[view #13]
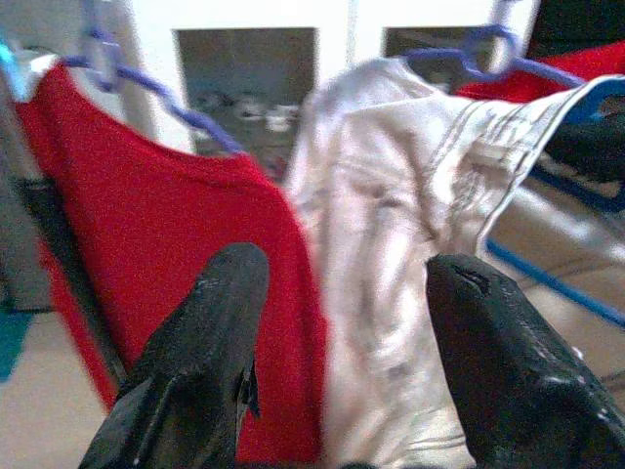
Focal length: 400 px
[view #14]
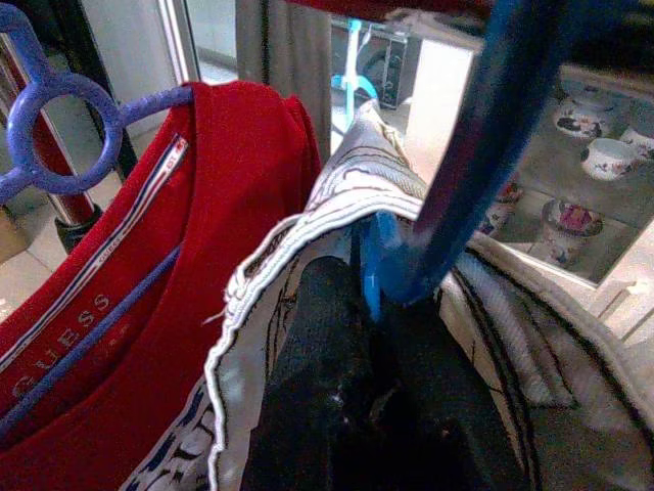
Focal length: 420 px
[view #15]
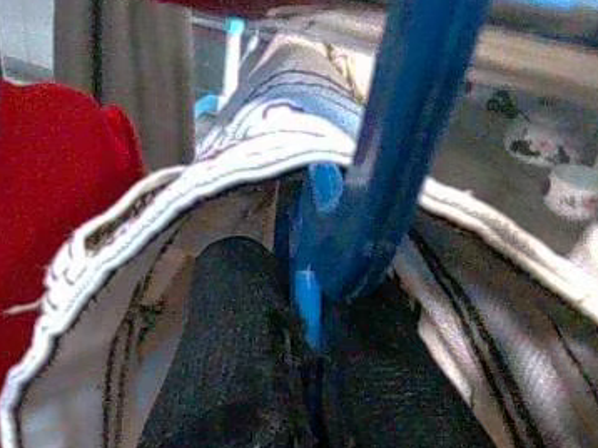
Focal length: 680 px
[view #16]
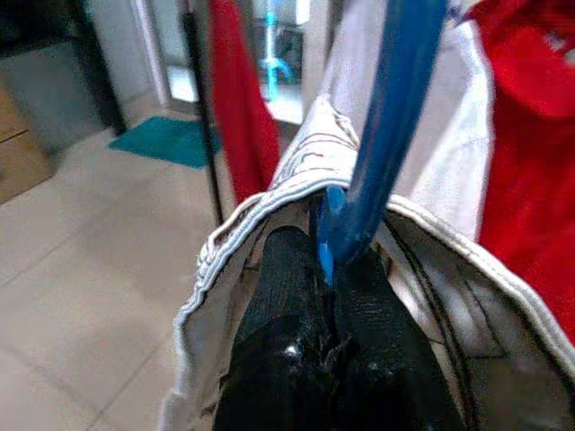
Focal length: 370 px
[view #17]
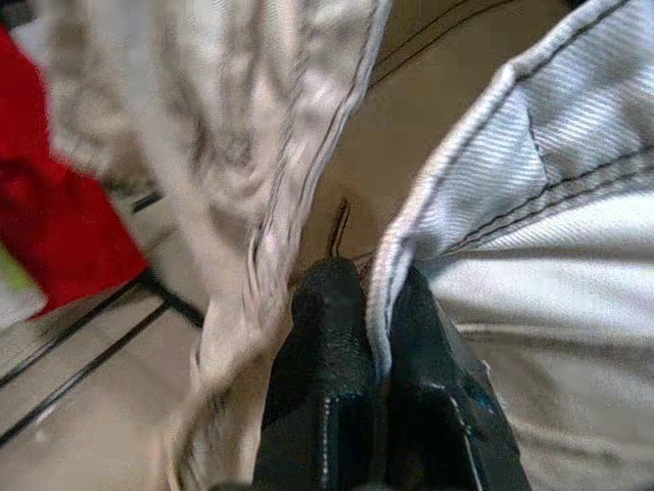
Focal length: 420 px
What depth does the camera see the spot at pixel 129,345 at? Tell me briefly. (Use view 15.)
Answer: Looks like 9.9 centimeters.
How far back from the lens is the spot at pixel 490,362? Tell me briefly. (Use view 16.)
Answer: The spot at pixel 490,362 sits about 8.6 centimeters away.
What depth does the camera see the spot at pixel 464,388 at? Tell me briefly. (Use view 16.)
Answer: I'd say 9.2 centimeters.
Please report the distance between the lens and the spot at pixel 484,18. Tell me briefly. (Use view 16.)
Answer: 38.2 centimeters from the camera.
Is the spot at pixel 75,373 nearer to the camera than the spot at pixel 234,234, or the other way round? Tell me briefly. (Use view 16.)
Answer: That's the spot at pixel 234,234.
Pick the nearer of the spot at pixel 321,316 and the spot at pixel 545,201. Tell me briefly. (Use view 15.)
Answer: Looks like the spot at pixel 321,316.
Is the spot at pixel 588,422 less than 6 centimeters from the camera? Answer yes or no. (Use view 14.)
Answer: no
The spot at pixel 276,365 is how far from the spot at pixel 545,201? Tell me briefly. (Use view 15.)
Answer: The distance is about 68.3 centimeters.
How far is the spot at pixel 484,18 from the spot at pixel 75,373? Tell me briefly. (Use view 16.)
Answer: It comes to 102.8 centimeters.
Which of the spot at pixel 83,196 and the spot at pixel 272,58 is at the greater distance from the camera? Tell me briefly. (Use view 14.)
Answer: Looks like the spot at pixel 272,58.
